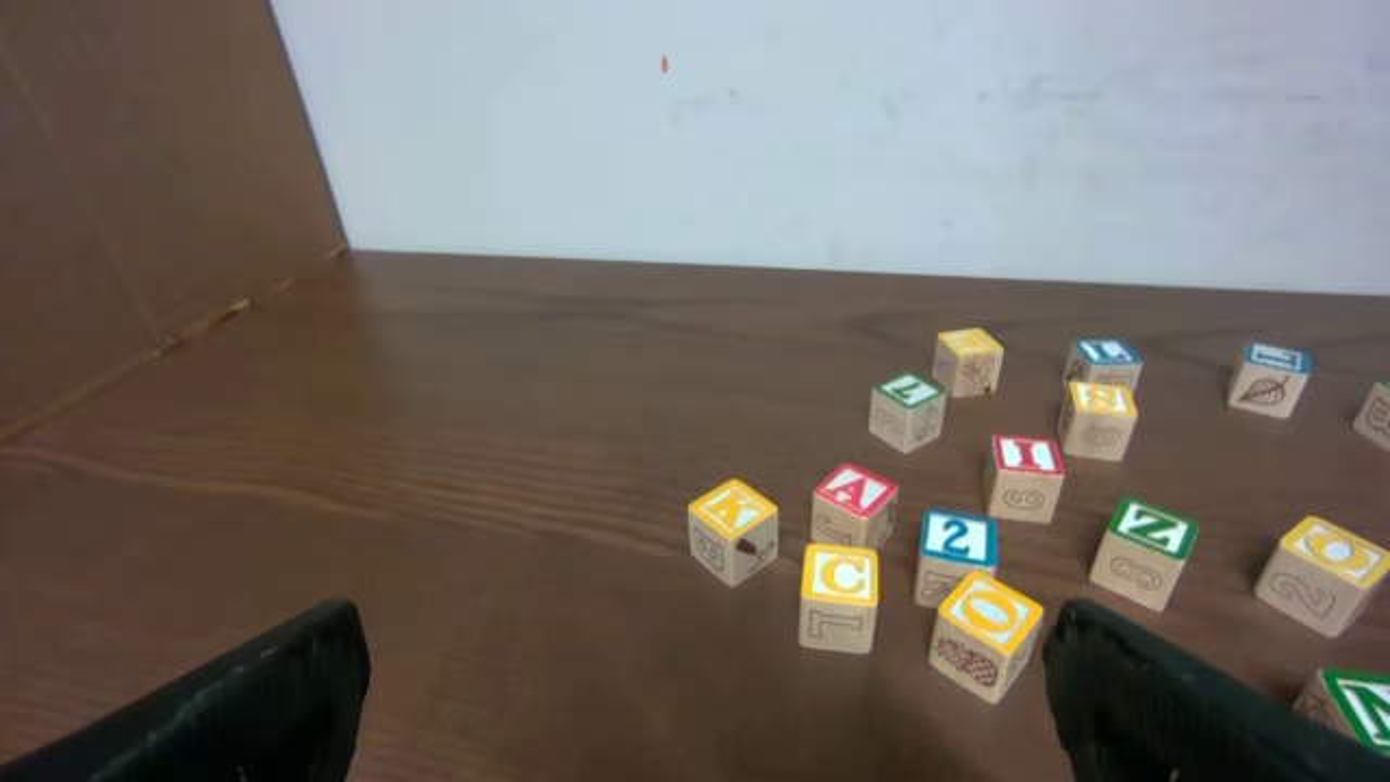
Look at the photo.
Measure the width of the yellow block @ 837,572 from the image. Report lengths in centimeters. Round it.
Best guess: 3 centimeters.

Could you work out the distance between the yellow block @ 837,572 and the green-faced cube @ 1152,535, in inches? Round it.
Roughly 5 inches in a straight line.

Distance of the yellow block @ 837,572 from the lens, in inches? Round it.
11 inches from the camera.

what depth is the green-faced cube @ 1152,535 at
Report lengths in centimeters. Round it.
Close to 29 centimeters.

